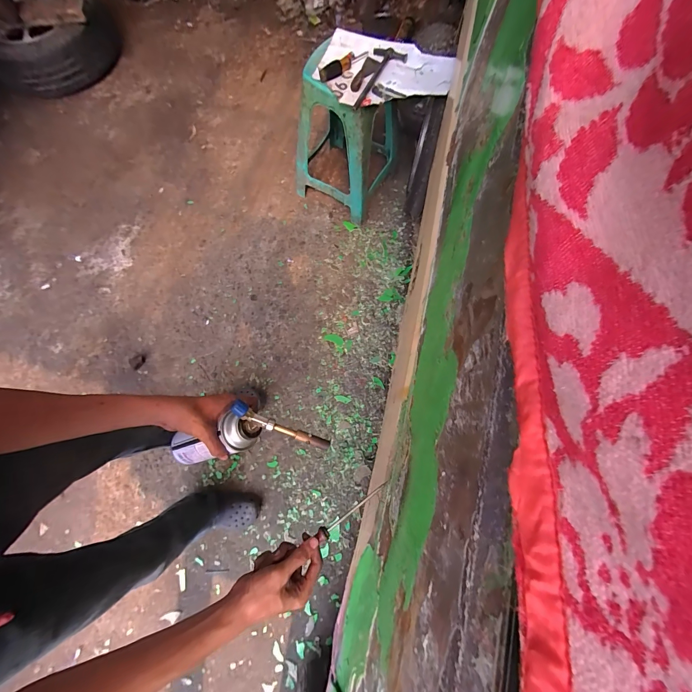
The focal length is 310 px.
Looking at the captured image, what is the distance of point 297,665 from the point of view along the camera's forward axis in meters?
0.931

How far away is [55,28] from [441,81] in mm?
1675

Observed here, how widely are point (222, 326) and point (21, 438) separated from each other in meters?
0.880

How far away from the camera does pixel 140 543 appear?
61.8 centimetres

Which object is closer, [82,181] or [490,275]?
[490,275]

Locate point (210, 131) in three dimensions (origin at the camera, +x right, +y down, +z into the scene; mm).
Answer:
(-621, -980, 1425)

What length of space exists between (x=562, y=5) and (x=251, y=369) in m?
1.121

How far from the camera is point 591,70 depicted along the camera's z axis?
0.192m

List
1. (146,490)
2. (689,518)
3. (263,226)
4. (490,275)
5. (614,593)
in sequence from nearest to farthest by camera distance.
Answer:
(689,518) → (614,593) → (490,275) → (146,490) → (263,226)

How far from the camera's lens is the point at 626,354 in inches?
5.10

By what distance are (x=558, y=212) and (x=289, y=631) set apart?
49.01 inches

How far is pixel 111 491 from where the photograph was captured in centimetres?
105.6

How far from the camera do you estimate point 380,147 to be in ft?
4.192

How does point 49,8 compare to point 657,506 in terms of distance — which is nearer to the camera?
point 657,506

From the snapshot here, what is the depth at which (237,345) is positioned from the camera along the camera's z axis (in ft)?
3.892

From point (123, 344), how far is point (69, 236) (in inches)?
22.57

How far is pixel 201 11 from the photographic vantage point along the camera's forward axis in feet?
5.351

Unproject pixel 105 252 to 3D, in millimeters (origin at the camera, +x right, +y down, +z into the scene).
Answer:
(-994, -386, 1291)

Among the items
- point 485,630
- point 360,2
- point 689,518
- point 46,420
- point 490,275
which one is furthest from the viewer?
point 360,2

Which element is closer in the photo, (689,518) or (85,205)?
(689,518)

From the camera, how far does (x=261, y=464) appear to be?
107.2 centimetres

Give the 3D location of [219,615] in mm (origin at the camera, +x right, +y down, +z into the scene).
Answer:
(-152, 323, 373)

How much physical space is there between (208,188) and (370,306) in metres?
0.888
